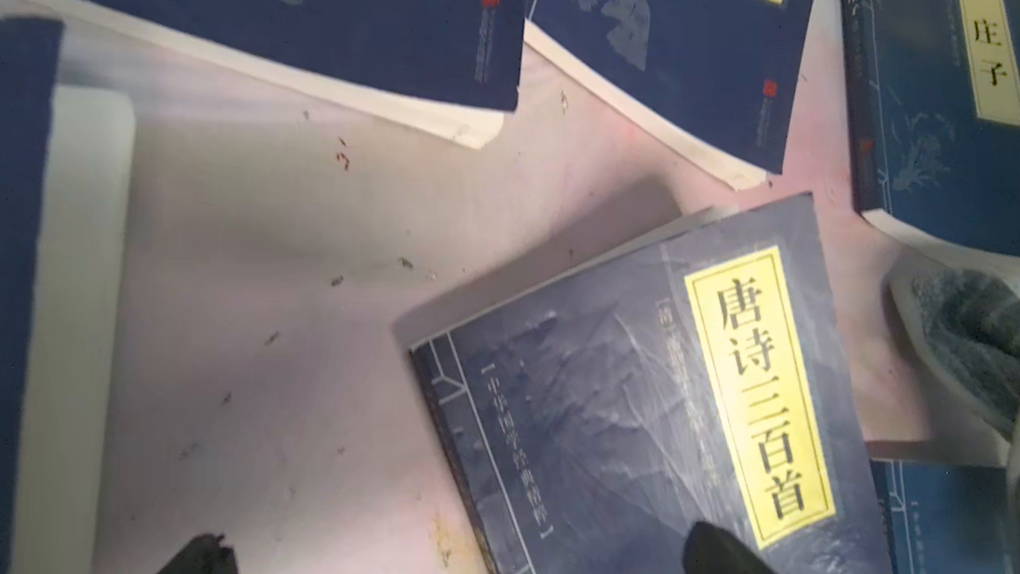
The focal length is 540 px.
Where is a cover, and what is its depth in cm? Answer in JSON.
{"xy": [640, 404], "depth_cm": 17.1}
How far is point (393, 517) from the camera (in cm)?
14.5
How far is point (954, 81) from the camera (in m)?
0.314
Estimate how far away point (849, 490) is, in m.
0.191
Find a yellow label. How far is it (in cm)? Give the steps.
Pixel: (747, 333)
Opposite edges: (731, 261), (794, 531)
Apparent size = sqrt((794 - 731)^2 + (531 - 261)^2) = 277 px
Physical size ≈ 9.1 cm
Distance = focal length * physical size / apparent size = 540 * 9.1 / 277 = 17.7 cm
